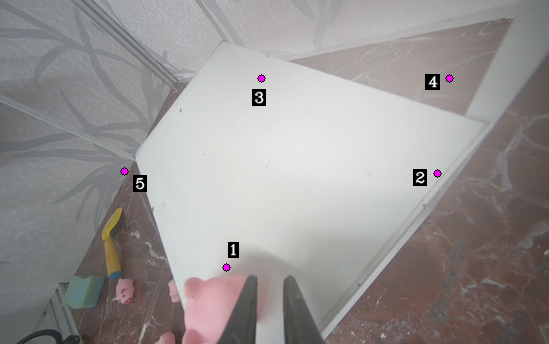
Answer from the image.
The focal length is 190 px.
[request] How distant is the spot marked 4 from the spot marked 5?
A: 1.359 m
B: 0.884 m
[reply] B
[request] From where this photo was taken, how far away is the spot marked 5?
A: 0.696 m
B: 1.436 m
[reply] A
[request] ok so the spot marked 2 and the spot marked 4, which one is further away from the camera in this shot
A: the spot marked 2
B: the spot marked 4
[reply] B
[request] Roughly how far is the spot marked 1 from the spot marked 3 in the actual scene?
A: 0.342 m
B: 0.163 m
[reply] B
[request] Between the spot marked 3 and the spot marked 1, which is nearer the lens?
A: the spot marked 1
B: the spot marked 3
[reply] A
